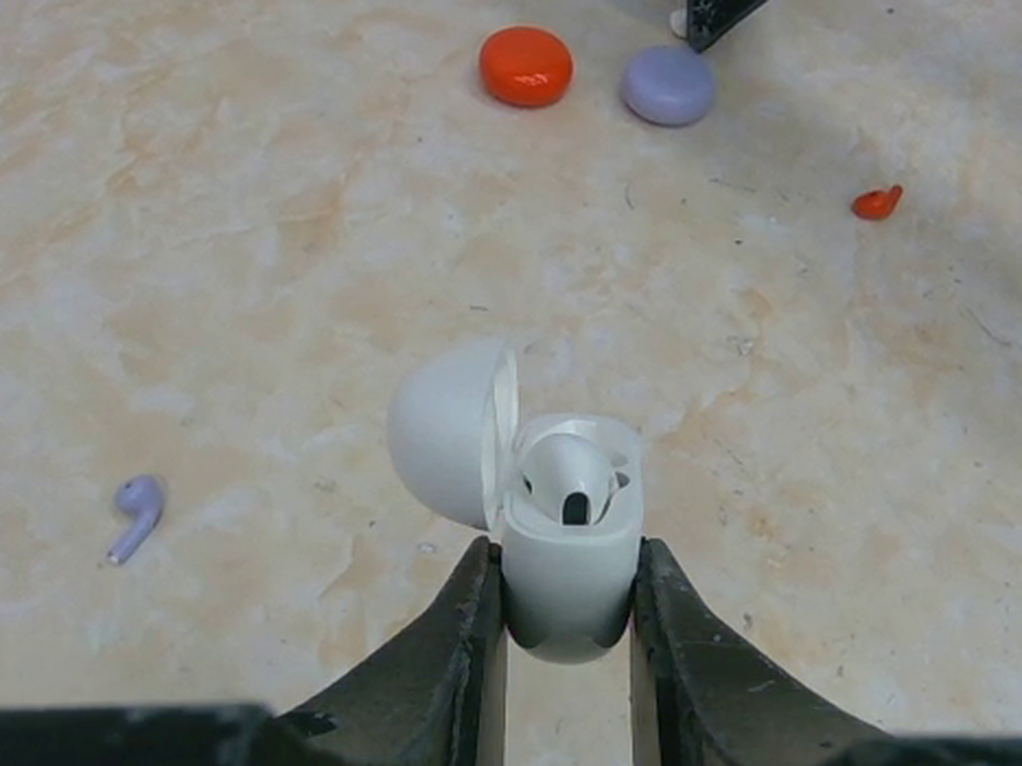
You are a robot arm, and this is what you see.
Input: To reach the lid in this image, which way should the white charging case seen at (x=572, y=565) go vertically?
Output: Up.
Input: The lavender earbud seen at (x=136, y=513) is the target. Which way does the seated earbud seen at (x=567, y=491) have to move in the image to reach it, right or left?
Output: Left.
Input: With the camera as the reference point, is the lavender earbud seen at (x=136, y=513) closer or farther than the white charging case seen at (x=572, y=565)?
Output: Farther.
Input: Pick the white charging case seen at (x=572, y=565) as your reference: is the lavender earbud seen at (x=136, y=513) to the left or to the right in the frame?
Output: Left.
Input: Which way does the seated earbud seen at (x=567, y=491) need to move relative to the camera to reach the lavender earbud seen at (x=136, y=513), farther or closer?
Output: Farther.
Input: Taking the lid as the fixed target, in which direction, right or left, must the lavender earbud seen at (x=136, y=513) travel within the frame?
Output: Right.
